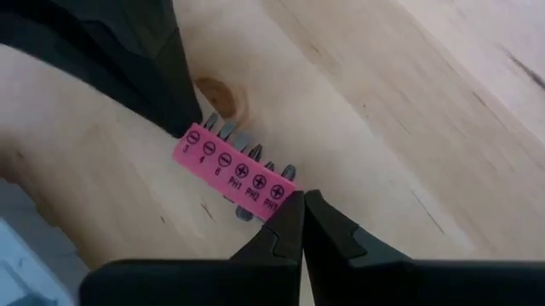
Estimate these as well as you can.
The Euclidean distance from the point at (392, 86) to the pink bit strip @ (237, 177) measures 2.7 in.
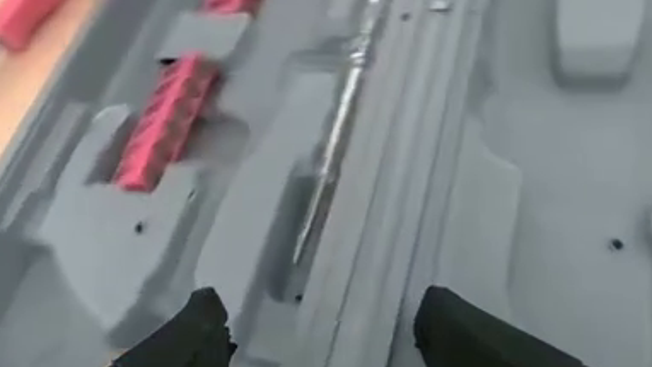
The Euclidean distance from the metal rod @ (354, 65) to the point at (0, 280) measures 5.1 in.
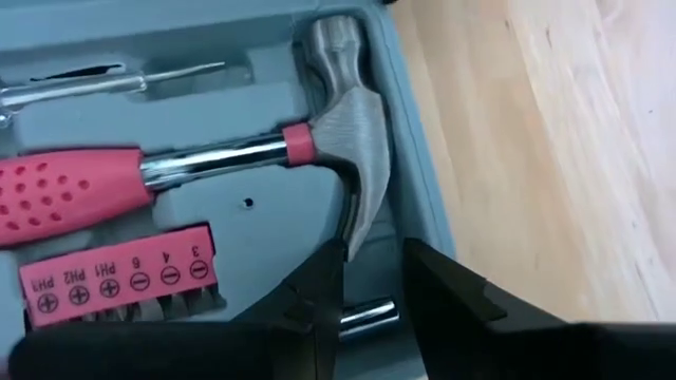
The Euclidean distance from the pink-handled hammer @ (160, 170) to the point at (49, 172) measures 1.1 in.
